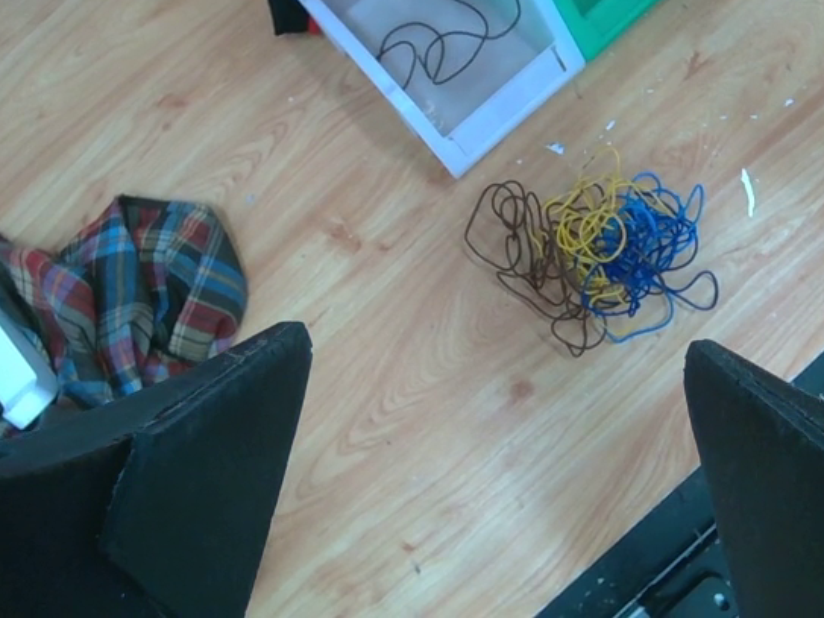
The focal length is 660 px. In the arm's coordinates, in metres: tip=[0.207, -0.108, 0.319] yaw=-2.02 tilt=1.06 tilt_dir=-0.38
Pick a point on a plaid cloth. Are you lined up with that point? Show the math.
Plaid cloth: pixel (125, 305)
Where the gripper would land if lowered straight down: (554, 369)
Gap right in the image ~ -0.282 m
Gap up in the image ~ 0.035 m
Image right, in the arm's axes = (cos(yaw), sin(yaw)) = (cos(-2.02), sin(-2.02)) = (-0.434, -0.901)
Image up, in the arm's axes = (-sin(yaw), cos(yaw)) = (0.901, -0.434)
Move = gap right * image right + gap up * image up = -0.282 * (-0.434, -0.901) + 0.035 * (0.901, -0.434) = (0.154, 0.239) m
Target = tip + move = (0.207, -0.108) + (0.154, 0.239) = (0.361, 0.131) m
Distance to move = sqrt(0.154**2 + 0.239**2) = 0.284 m
Lined up (within 0.02 m)? 0.284 >= 0.02, so no
